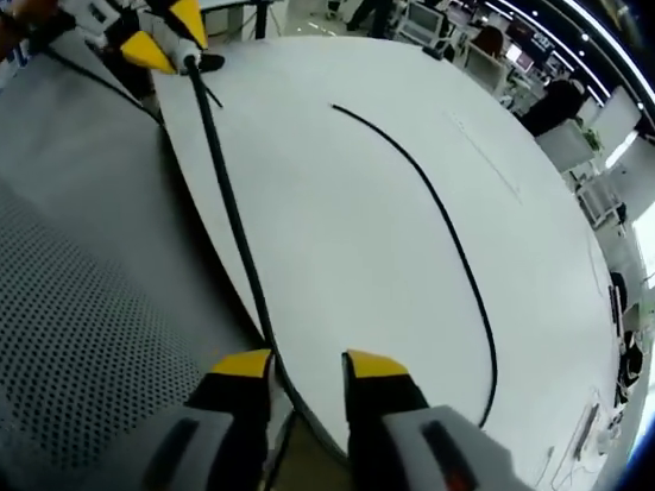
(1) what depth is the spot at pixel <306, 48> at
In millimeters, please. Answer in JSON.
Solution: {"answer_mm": 508}
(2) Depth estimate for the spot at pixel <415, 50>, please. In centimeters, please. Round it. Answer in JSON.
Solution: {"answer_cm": 76}
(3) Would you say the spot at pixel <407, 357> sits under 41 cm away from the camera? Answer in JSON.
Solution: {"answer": true}
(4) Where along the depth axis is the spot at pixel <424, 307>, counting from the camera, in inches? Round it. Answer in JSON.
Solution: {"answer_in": 11}
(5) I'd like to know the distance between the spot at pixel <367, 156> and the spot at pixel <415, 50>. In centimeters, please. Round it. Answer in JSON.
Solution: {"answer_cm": 85}
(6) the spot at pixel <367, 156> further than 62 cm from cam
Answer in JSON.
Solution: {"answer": false}
